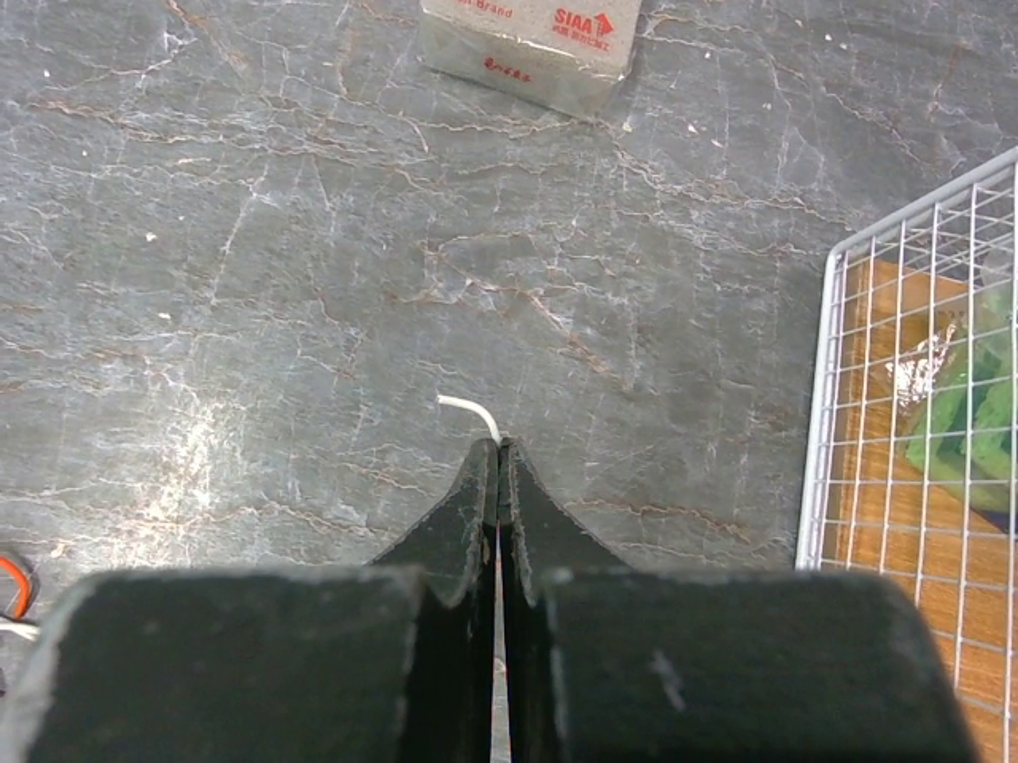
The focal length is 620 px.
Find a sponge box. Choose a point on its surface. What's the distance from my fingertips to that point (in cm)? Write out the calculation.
Where the fingertips would meet: pixel (496, 458), depth ≈ 14.9 cm
Sponge box: pixel (560, 56), depth ≈ 19.6 cm
Forward = object depth − fingertip depth = 19.6 − 14.9 = 4.7 cm
Right of the fingertips ≈ 2.0 cm
Down from the fingertips ≈ -12.2 cm
Total distance = √(forward² + right² + down²) = √(4.7² + 2.0² + (-12.2)²) = 13.2 cm
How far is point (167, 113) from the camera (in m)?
0.199
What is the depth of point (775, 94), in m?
0.240
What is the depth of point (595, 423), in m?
0.206
